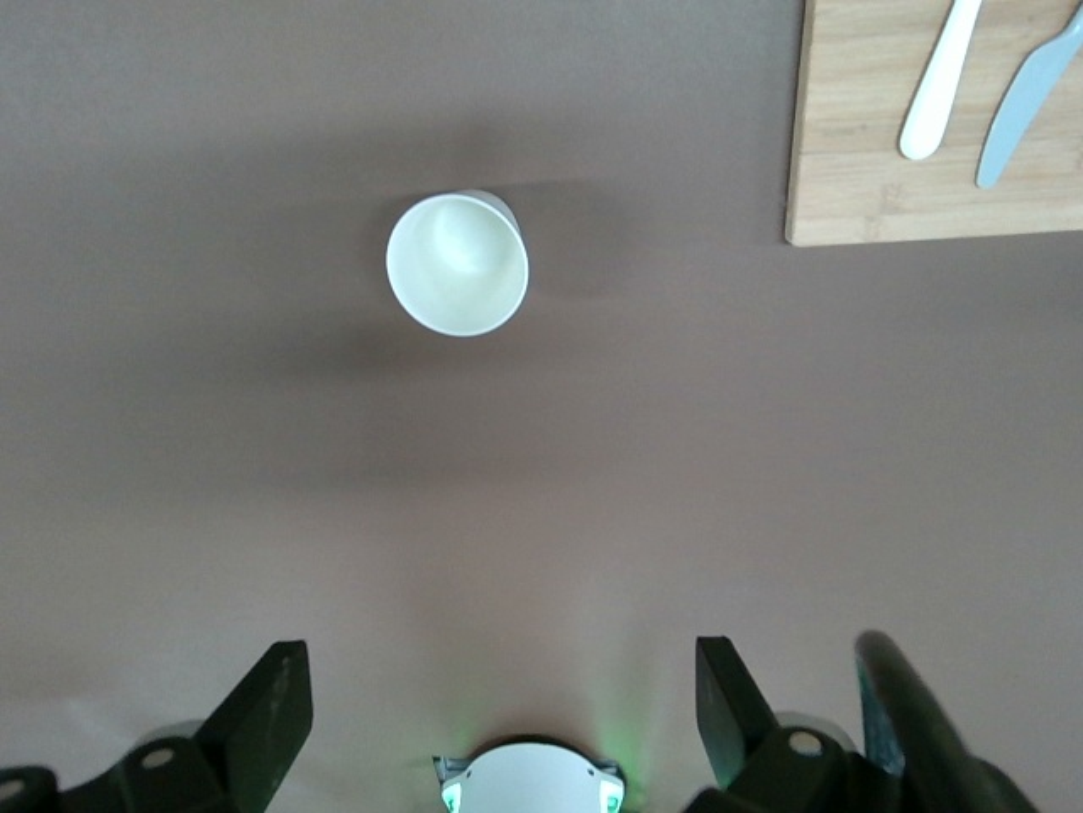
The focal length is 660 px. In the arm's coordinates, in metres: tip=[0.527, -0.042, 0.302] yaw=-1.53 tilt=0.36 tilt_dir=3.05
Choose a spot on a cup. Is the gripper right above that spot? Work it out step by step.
Cup: pixel (459, 265)
Going straight down, the gripper lands at: (545, 290)
Error right in the image ≈ -0.055 m
Error up in the image ≈ 0.018 m
Image right, in the arm's axes = (cos(yaw), sin(yaw)) = (cos(-1.53), sin(-1.53)) = (0.041, -0.999)
Image up, in the arm's axes = (-sin(yaw), cos(yaw)) = (0.999, 0.041)
Move = error right × image right + error up × image up = -0.055 × (0.041, -0.999) + 0.018 × (0.999, 0.041) = (0.016, 0.056) m
Goal = tip + move = (0.527, -0.042) + (0.016, 0.056) = (0.543, 0.014) m
Length of the move = √(0.016² + 0.056²) = 0.058 m
Lined up (within 0.02 m)? 0.058 ≥ 0.02, so no
